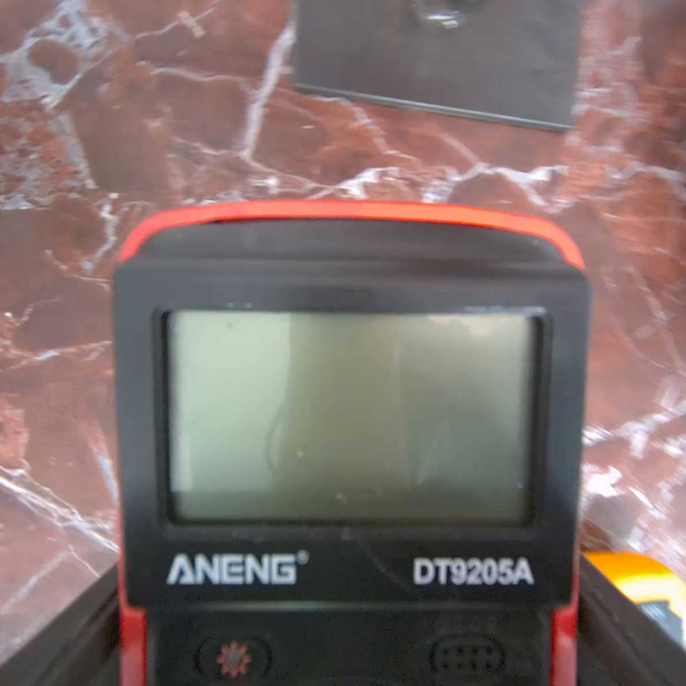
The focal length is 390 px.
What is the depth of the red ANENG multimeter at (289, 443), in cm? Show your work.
True span ≈ 7.7 cm
Edge pixels: (119, 443), (581, 443)
Apparent span = 581 − 119 = 462 px
Depth = focal length × true span ÷ apparent span = 390 × 7.7 ÷ 462 = 6.5 cm
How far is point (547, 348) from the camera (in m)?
0.065
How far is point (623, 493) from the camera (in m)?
0.210
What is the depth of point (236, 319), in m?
0.063
